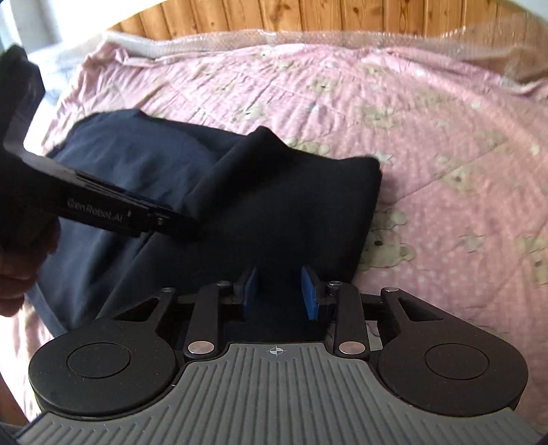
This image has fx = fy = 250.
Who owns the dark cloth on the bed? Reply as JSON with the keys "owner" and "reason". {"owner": null, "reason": "The photo doesn't show who the cloth belongs to."}
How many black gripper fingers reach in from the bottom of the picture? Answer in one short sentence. Two black gripper fingers reach in from the bottom.
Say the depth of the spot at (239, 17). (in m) 0.431 m
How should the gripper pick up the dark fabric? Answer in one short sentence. Pinch a raised fold gently and lift slowly, taking care not to catch the patterned sheet underneath.
